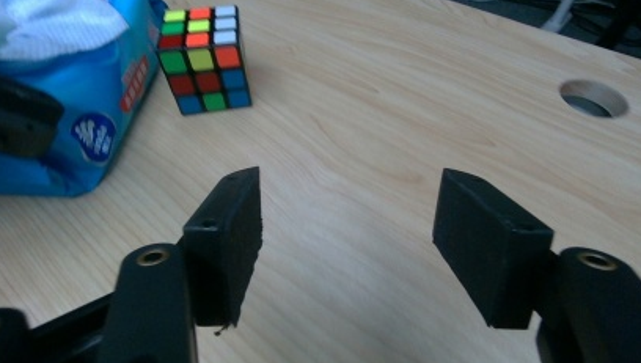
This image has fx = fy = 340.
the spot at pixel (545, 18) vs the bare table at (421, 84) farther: the spot at pixel (545, 18)
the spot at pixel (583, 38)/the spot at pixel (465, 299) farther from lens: the spot at pixel (583, 38)
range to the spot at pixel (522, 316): 8 centimetres
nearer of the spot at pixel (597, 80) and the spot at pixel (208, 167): the spot at pixel (208, 167)
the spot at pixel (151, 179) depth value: 23 centimetres
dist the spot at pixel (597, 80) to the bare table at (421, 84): 15 centimetres
